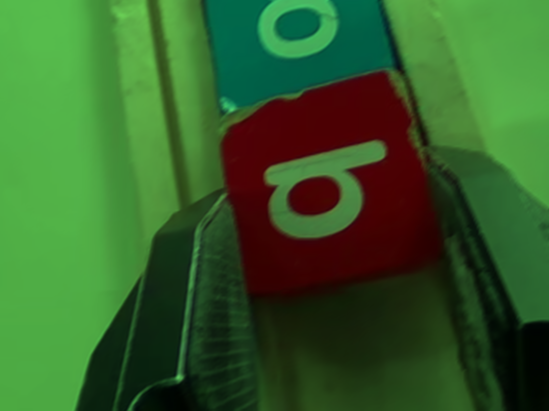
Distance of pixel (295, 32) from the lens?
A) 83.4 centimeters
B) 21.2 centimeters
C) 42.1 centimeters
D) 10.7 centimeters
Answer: D
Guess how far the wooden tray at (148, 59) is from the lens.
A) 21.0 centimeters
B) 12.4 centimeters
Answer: B
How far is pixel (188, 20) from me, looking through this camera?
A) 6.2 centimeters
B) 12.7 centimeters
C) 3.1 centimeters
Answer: B
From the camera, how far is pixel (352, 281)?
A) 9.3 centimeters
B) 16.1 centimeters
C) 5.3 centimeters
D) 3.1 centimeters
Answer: A
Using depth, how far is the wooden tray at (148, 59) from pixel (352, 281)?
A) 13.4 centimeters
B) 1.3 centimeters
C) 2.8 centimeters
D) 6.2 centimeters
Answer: D
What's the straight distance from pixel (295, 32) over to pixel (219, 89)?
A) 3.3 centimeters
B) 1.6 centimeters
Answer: B
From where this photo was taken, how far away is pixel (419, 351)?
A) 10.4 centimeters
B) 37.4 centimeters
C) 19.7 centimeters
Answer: A
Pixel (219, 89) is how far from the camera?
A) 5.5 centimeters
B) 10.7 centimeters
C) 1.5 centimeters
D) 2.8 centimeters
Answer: B
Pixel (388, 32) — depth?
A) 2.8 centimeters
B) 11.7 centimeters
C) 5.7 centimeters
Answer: B
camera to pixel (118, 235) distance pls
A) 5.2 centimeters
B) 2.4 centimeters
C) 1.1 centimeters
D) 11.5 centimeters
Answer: D
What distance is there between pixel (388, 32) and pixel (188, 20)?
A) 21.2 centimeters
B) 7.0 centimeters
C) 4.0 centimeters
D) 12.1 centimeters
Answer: C
